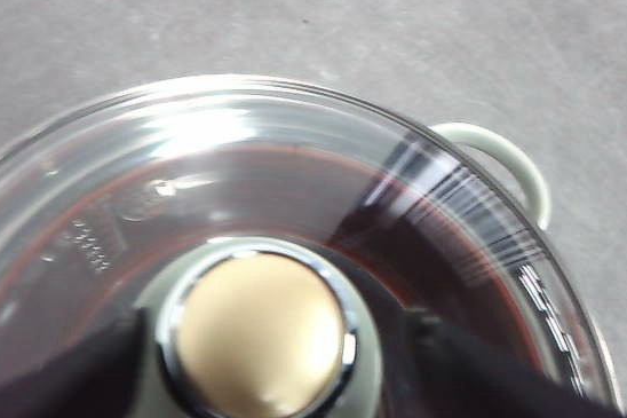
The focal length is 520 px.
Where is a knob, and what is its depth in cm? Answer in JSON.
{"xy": [261, 337], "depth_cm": 12.2}
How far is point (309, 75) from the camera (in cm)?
41.2
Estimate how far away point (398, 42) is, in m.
0.436
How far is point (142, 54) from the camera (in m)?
0.412
